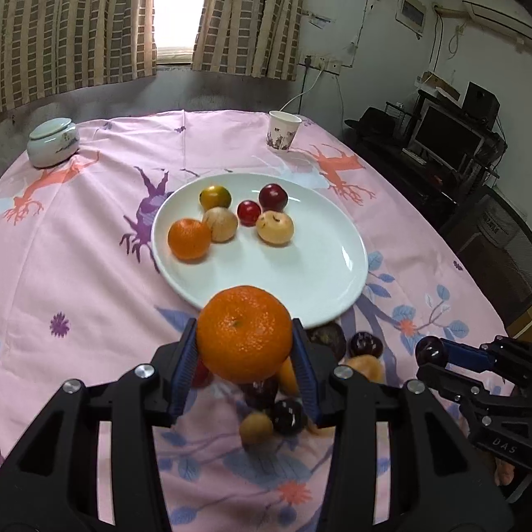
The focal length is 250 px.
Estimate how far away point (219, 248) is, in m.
0.294
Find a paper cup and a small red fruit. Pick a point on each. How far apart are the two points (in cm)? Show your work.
Paper cup: pixel (282, 124), depth ≈ 46.2 cm
Small red fruit: pixel (248, 211), depth ≈ 31.4 cm
Gap across the image ≈ 23.0 cm
Depth gap = 46.2 − 31.4 = 14.8 cm
Total distance = √(gap across the image² + depth gap²) = √(23.0² + 14.8²) = 27.4 cm
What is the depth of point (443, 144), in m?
0.987
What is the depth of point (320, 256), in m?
0.308
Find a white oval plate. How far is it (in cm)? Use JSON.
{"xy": [319, 274], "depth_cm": 28.8}
